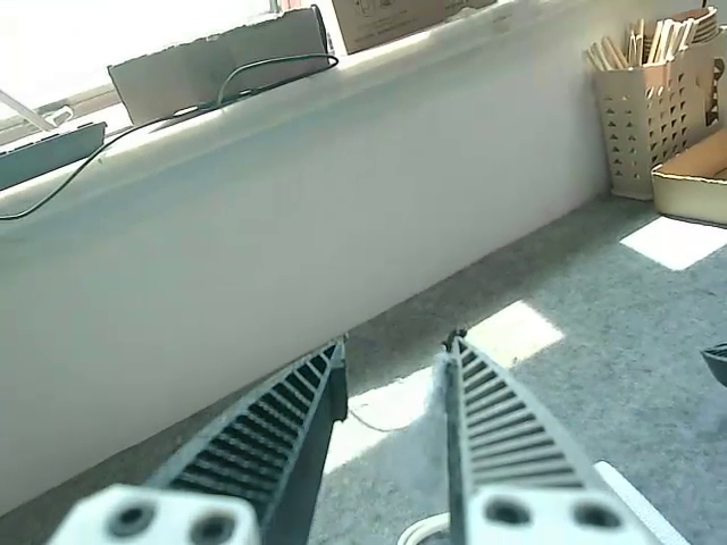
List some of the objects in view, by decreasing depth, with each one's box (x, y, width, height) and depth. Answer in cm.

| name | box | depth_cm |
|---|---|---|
| beige perforated plastic basket | [595, 31, 132, 169] | 59.3 |
| brown cardboard box | [652, 128, 75, 97] | 53.0 |
| gray cardboard box | [108, 8, 220, 117] | 43.5 |
| black plastic part | [0, 123, 107, 68] | 39.8 |
| black plastic part | [147, 338, 201, 207] | 9.2 |

